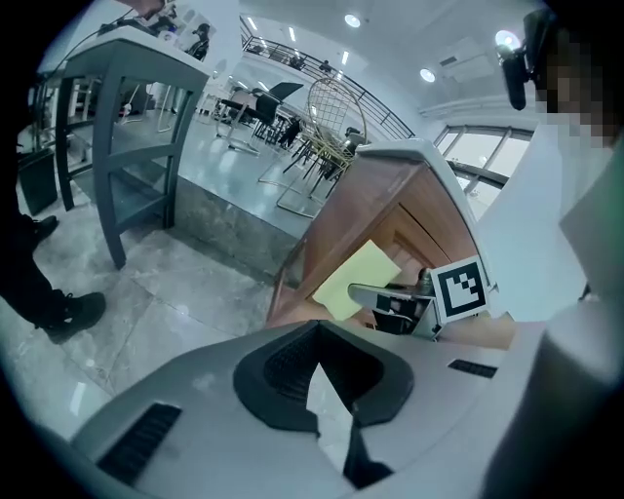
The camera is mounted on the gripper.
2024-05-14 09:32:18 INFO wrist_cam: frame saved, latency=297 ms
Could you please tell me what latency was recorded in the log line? The recorded latency was 297 ms.
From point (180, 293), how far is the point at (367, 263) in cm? About 69.1 cm
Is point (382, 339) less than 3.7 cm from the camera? No
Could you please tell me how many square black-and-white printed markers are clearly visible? Just one
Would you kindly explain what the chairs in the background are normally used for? They are normally used for sitting on.
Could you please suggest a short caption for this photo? Gripper view of a bright indoor space
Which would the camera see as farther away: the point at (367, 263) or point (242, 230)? Point (242, 230)
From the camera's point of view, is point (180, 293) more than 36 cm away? Yes
